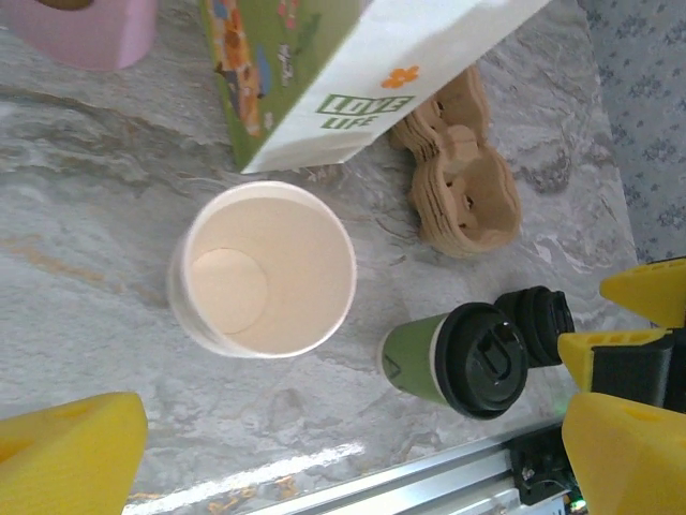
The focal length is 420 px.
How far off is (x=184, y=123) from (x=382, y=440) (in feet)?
1.103

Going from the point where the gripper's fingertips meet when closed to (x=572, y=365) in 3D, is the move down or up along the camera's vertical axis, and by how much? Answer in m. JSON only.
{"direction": "down", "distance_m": 0.031}

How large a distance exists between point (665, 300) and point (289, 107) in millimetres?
307

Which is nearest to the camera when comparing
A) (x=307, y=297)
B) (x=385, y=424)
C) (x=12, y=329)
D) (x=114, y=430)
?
(x=114, y=430)

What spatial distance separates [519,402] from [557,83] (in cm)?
48.4

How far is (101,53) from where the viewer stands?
1.032 ft

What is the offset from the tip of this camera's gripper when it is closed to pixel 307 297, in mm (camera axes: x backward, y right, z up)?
(-165, -26, 11)

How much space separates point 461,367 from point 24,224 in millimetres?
324

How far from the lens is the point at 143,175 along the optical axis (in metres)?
0.335

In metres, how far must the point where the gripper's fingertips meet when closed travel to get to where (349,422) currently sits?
0.312

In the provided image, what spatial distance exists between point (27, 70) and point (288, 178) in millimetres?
212

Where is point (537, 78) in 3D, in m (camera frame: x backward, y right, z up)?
(-0.621, 0.282, 0.267)

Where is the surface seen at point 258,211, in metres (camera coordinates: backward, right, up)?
(-0.240, -0.051, 0.026)

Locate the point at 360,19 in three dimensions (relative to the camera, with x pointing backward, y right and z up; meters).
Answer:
(-0.201, 0.006, 0.115)

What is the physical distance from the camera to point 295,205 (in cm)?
23.1

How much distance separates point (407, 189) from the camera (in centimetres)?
46.3

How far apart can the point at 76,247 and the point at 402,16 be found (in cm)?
27.0

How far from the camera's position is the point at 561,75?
2.148 ft

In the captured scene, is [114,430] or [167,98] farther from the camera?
[167,98]

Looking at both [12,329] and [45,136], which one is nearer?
[12,329]

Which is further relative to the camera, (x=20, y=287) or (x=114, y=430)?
(x=20, y=287)

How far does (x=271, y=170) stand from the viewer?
0.388 metres

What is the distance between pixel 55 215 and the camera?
302 millimetres

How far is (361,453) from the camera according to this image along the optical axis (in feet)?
1.255

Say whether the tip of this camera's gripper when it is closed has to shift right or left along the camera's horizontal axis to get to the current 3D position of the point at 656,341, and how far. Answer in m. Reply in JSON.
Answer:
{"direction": "right", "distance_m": 0.164}

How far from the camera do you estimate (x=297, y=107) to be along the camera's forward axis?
0.275 m

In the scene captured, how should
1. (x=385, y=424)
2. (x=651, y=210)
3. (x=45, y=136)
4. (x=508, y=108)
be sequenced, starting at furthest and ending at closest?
1. (x=651, y=210)
2. (x=508, y=108)
3. (x=385, y=424)
4. (x=45, y=136)
